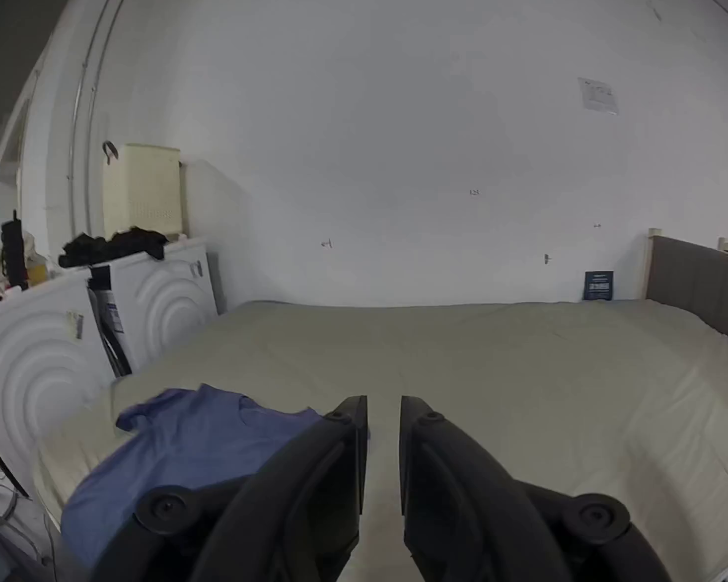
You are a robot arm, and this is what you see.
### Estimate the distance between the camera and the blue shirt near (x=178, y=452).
It's 41.6 cm away.

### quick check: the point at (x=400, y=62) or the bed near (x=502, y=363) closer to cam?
The bed near (x=502, y=363) sits closer.

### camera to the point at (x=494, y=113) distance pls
I'd estimate 93.5 cm.

